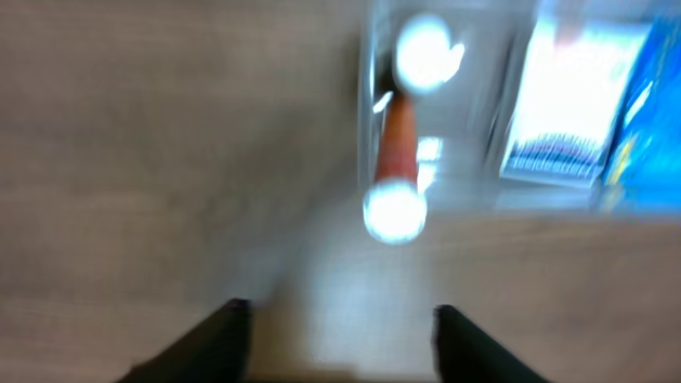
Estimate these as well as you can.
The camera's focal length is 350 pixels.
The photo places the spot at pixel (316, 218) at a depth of 333 millimeters.
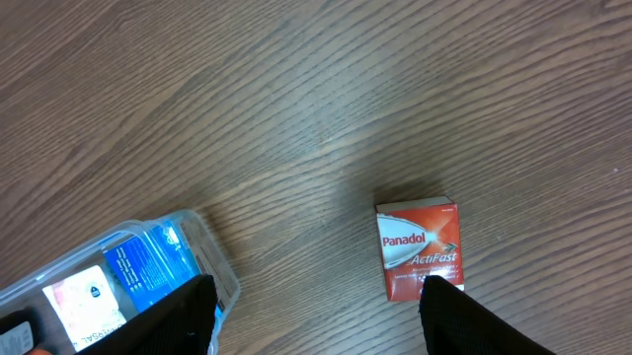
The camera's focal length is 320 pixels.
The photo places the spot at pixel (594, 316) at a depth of 307 millimeters.
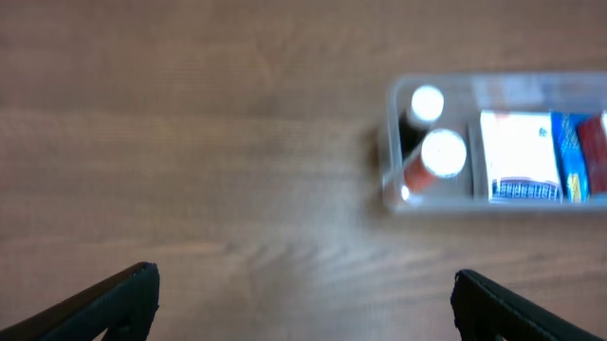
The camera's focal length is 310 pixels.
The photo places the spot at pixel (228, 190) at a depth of 375 millimeters.
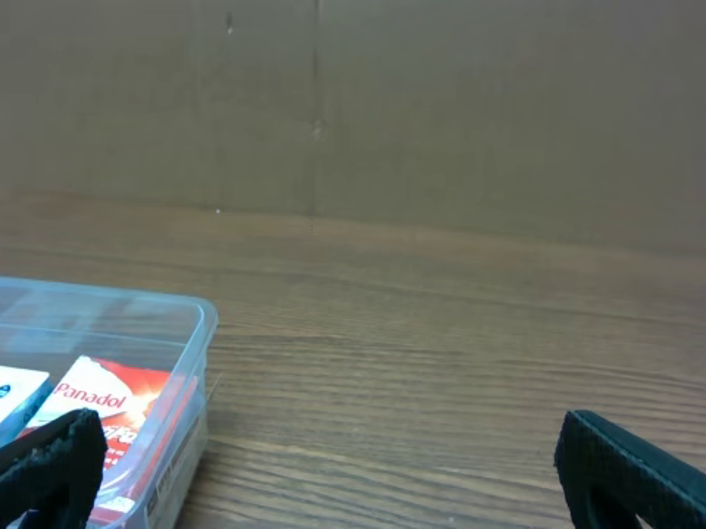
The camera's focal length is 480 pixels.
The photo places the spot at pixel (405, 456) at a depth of 311 millimeters.
